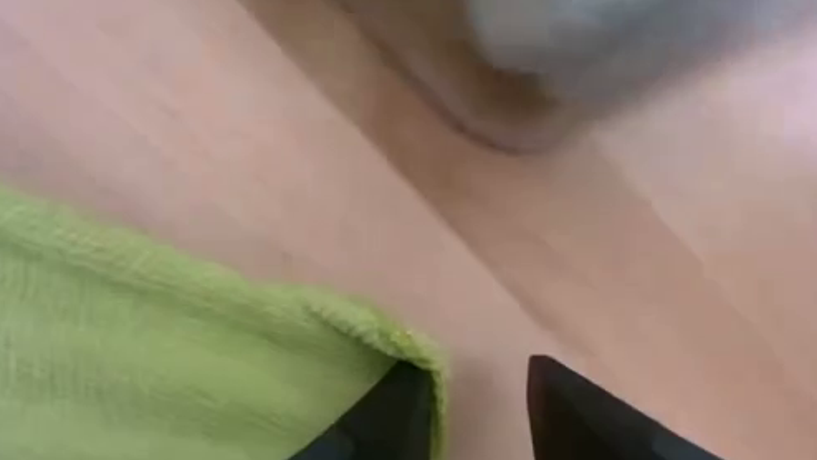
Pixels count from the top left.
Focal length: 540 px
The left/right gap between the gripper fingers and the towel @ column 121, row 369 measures 6.8 centimeters to the left.
